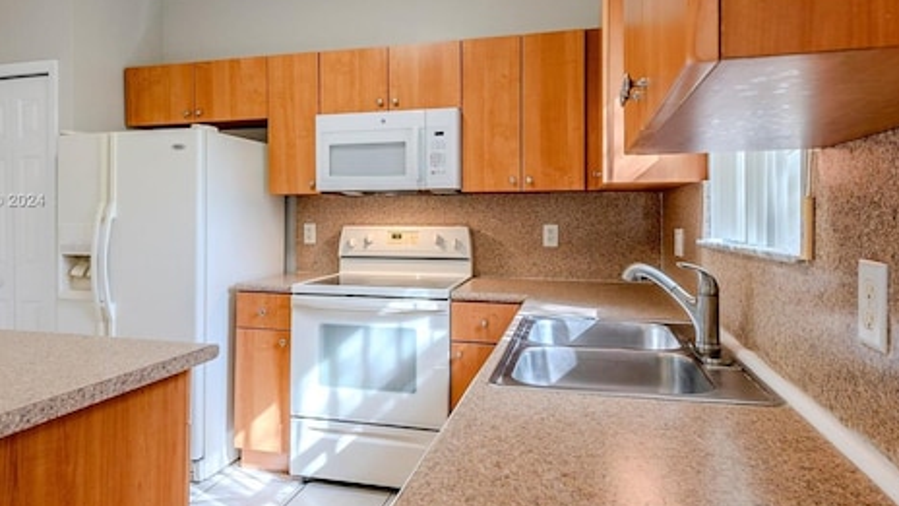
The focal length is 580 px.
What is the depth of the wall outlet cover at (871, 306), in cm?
75.8
